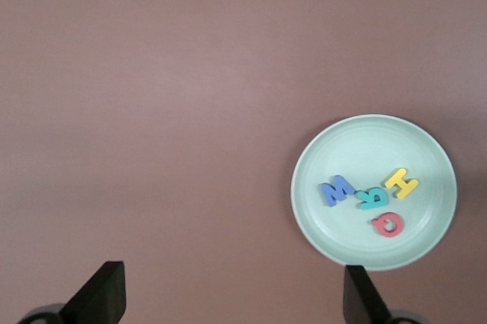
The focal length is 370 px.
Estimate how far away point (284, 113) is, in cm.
50.0
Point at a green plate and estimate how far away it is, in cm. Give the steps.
Location: (363, 149)
Edges: (291, 192), (456, 192)
Apparent size = 456 − 291 = 165 px
Actual size ≈ 20.0 cm
Depth = focal length × actual size / apparent size = 370 × 20.0 / 165 = 44.8 cm
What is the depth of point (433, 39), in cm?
45.9
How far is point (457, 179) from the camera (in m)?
0.473
